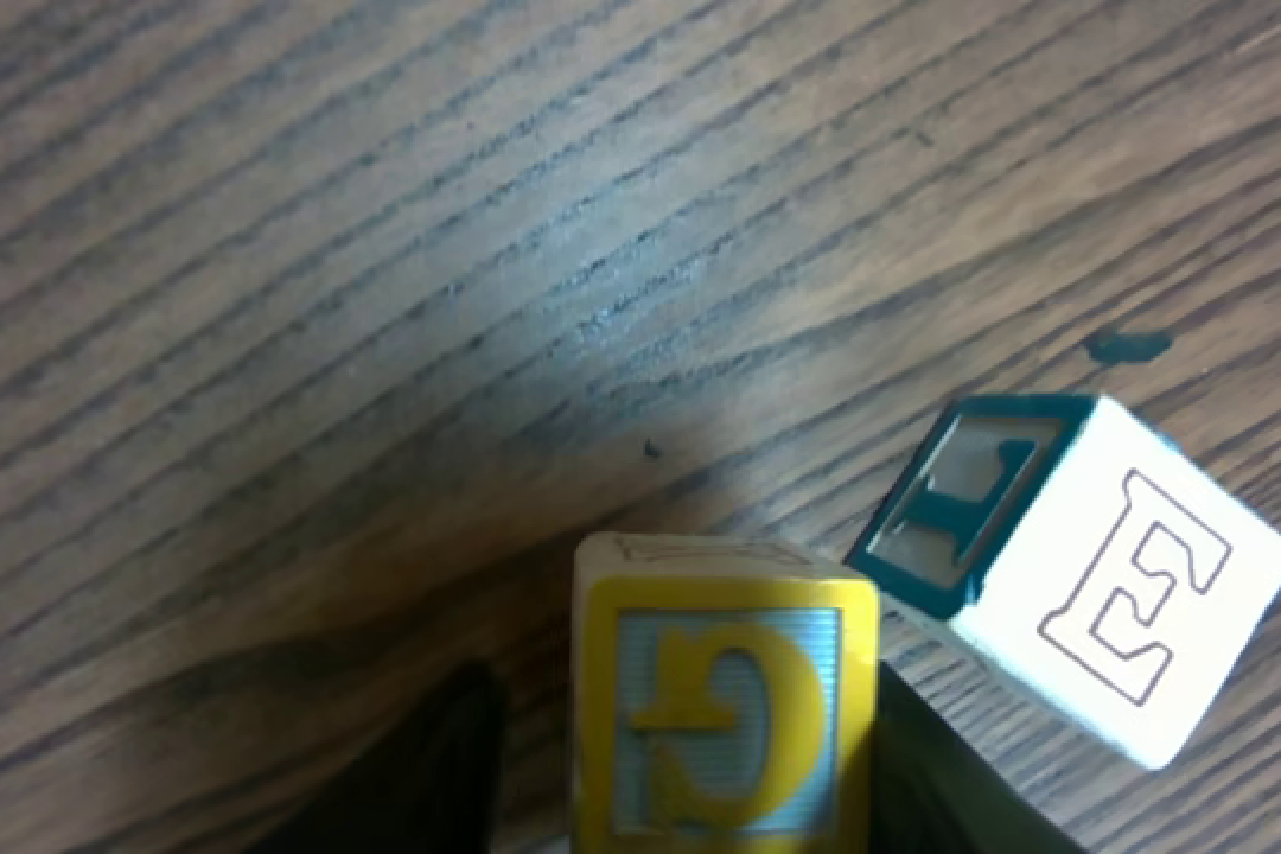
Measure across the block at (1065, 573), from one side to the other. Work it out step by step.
Physical span ≈ 3.0 cm
Opposite edges: (998, 675), (1159, 434)
Span in the image = sqrt((1159 - 998)^2 + (675 - 434)^2) = 290 px
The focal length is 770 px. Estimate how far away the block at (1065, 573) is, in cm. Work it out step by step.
Depth = focal length * physical span / span in the image = 770 * 3.0 / 290 = 8.0 cm
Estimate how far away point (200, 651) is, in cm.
9.7
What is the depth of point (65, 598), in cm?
9.5
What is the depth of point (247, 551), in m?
0.098
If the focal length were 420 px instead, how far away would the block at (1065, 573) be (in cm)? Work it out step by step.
Depth = focal length * physical span / span in the image = 420 * 3.0 / 290 = 4.3 cm
